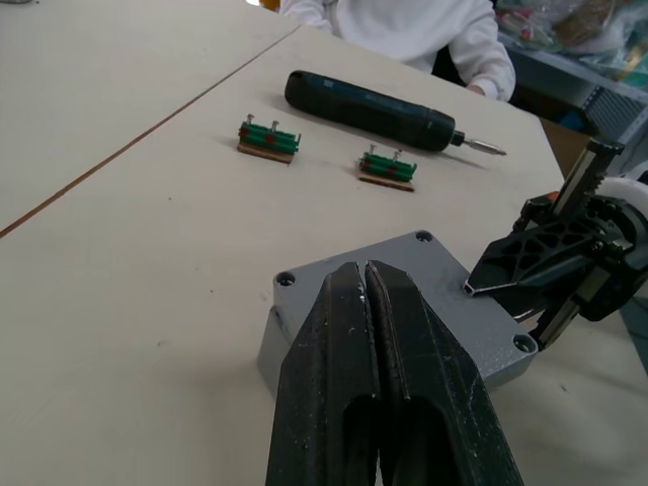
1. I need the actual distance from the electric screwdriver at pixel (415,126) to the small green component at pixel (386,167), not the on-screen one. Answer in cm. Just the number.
8.0
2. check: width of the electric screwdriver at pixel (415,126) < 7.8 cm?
yes
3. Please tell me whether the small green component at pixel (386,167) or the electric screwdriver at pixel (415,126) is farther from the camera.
electric screwdriver
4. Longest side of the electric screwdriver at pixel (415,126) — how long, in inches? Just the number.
9.2
